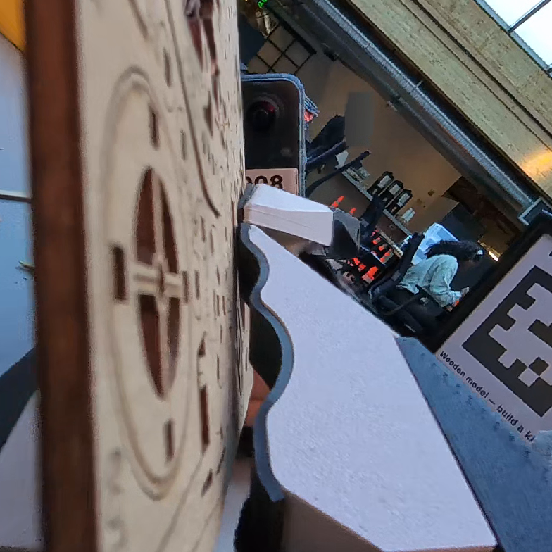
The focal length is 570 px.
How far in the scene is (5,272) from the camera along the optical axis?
0.242 m

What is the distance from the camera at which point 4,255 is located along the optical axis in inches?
9.89

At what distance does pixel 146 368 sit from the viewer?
0.049 m

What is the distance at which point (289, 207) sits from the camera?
18.5 centimetres
